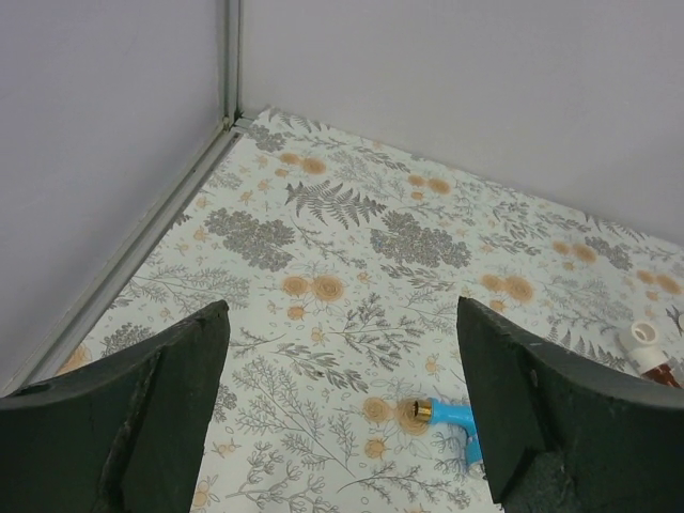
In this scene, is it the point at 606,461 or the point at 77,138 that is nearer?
the point at 606,461

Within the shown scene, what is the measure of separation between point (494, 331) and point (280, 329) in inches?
15.33

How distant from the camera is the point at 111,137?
1.524 ft

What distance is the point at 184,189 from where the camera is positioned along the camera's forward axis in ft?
1.99

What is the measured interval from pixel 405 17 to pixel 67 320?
0.59 m

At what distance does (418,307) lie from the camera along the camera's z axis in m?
0.54

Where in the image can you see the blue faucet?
[454,419]

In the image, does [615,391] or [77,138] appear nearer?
[615,391]

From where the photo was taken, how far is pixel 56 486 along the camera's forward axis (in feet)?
0.21

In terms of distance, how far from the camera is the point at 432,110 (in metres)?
0.69

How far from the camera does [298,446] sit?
40.2 cm

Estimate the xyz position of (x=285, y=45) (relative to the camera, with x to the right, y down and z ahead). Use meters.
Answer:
(-0.101, -0.341, 0.669)

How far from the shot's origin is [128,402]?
81 mm

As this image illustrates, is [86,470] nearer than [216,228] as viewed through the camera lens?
Yes

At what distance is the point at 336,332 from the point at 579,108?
0.51 metres

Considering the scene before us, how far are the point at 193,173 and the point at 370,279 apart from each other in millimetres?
320

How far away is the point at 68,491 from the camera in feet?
0.22

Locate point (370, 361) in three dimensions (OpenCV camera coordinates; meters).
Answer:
(0.025, 0.118, 0.476)
